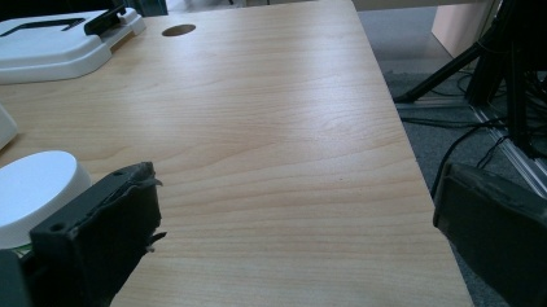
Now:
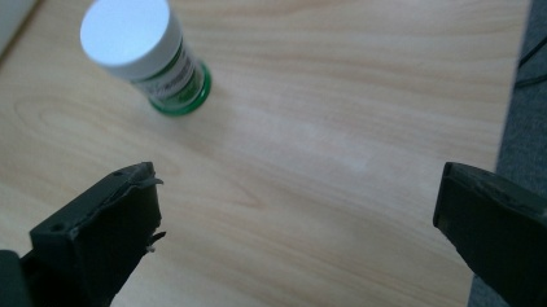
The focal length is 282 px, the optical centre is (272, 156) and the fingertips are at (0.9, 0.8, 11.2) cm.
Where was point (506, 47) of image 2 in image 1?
[403, 152]
